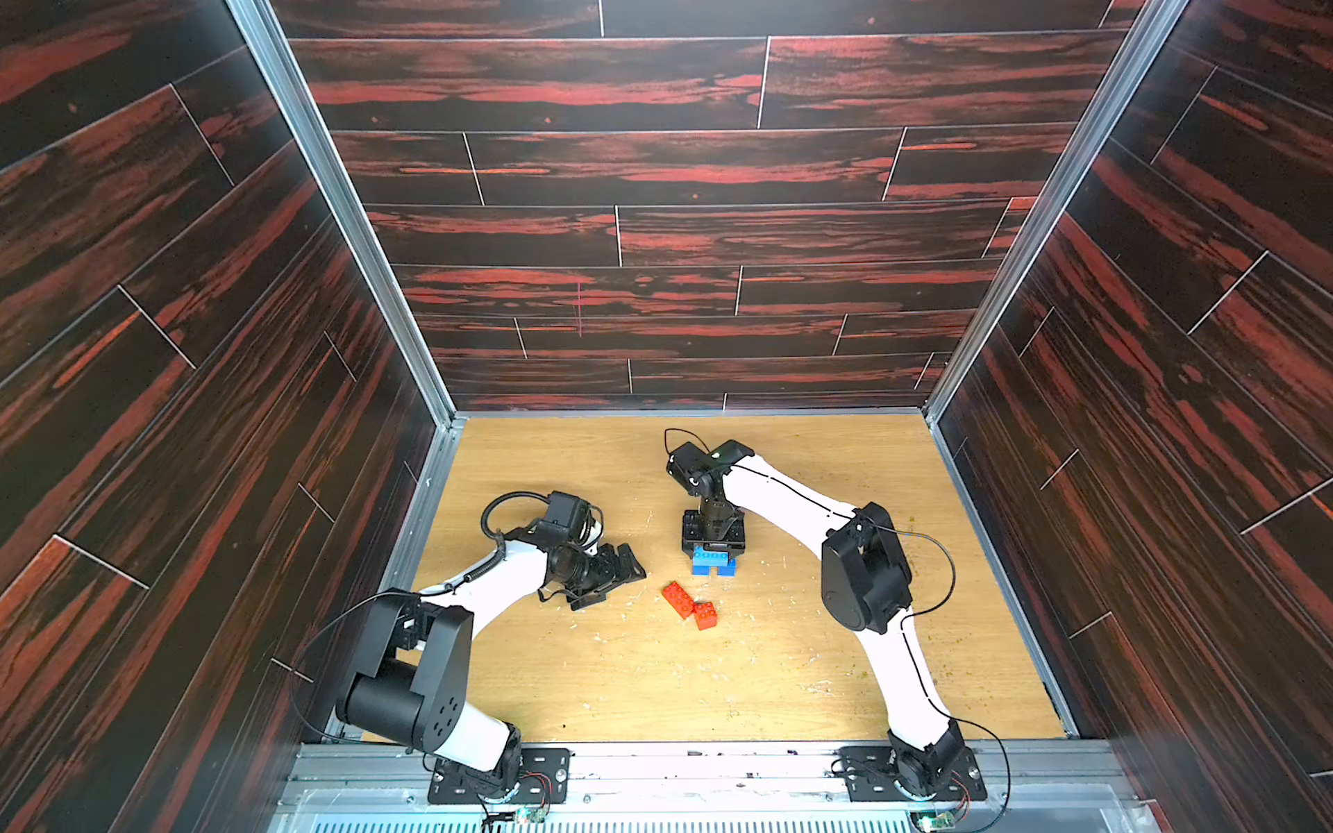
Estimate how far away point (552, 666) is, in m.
0.864
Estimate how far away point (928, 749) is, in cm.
63.8
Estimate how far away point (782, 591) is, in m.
0.942
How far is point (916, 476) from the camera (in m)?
1.110
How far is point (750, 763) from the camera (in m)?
0.782
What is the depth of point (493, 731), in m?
0.628
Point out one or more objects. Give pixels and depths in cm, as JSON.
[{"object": "red 2x2 brick", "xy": [707, 616], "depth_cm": 87.4}, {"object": "red 2x4 brick", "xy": [681, 602], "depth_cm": 91.0}, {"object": "aluminium front rail", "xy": [764, 786], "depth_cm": 74.8}]
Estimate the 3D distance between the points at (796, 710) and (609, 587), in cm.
36.2
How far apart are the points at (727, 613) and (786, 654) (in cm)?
12.0
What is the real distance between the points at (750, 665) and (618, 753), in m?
0.252
